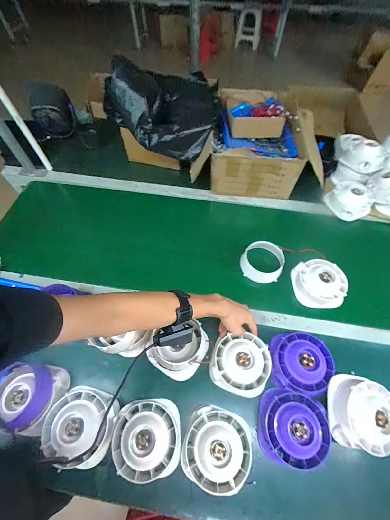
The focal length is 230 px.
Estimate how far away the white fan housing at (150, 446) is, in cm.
48.3
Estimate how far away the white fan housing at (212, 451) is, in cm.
47.8
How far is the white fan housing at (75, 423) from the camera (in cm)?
49.3
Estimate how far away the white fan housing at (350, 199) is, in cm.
81.5
